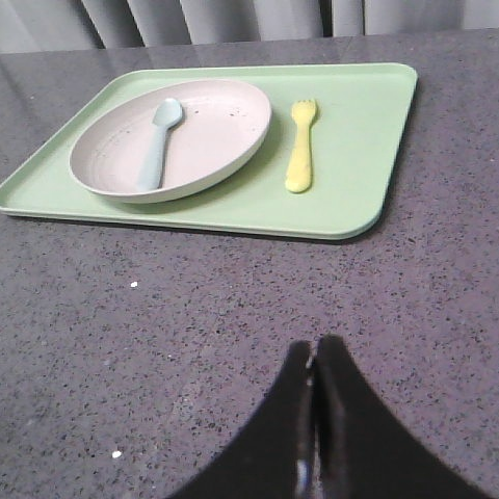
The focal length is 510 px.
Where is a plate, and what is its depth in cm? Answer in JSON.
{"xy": [224, 127], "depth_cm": 52.0}
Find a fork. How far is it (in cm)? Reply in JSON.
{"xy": [305, 109], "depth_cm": 51.3}
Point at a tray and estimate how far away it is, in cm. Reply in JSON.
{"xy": [364, 99], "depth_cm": 52.1}
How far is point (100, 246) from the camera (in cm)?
42.7
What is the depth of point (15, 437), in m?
0.310
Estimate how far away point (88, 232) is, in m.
0.443
